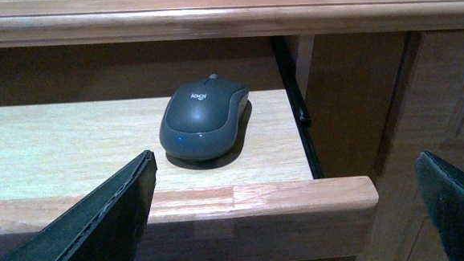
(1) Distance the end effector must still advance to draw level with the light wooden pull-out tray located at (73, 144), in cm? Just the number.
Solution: 10.8
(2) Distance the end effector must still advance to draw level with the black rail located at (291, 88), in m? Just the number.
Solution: 0.182
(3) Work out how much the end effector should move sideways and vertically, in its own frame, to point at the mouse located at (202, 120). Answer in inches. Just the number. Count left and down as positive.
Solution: (1.7, 2.0)
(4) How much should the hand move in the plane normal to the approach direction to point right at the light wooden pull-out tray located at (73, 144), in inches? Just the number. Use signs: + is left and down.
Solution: (5.7, 3.3)
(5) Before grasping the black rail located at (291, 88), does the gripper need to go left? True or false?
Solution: False.
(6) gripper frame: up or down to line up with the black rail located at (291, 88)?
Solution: down
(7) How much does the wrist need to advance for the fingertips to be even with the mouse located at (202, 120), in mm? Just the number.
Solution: 96
